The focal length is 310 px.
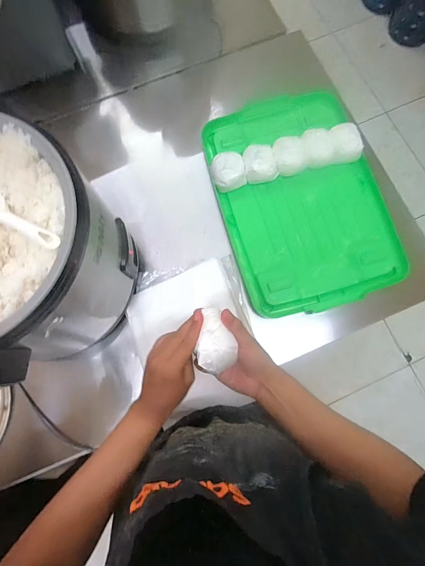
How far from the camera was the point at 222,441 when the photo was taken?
0.413 m

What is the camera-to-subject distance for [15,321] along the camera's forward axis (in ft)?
1.267

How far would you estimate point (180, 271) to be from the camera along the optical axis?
2.425 feet

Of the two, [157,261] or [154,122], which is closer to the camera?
[157,261]

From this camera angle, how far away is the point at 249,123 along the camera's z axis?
2.608 ft

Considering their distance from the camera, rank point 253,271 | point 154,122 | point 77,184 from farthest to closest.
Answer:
point 154,122 → point 253,271 → point 77,184

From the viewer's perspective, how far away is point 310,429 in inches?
16.99

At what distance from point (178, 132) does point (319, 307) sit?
0.714 m

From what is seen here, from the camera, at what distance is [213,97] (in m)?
0.954

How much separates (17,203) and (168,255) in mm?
351

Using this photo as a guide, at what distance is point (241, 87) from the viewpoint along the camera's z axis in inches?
36.78

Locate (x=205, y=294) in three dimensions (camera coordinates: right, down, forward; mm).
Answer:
(-17, 28, 724)

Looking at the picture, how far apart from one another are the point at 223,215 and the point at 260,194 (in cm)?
10.9

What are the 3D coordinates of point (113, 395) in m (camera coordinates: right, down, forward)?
(-0.278, 0.316, 0.868)

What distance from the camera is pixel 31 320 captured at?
0.397 metres

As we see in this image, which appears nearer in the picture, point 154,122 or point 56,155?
point 56,155

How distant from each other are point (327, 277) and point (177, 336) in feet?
1.353

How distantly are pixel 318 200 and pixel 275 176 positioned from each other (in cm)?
12.3

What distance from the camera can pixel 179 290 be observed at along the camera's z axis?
0.733 meters

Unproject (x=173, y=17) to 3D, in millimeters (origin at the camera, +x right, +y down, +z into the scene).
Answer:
(-116, -803, 930)

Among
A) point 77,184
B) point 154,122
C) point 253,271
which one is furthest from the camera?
point 154,122

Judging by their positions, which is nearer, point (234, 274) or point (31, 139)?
point (31, 139)

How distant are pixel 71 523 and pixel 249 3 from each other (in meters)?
1.237
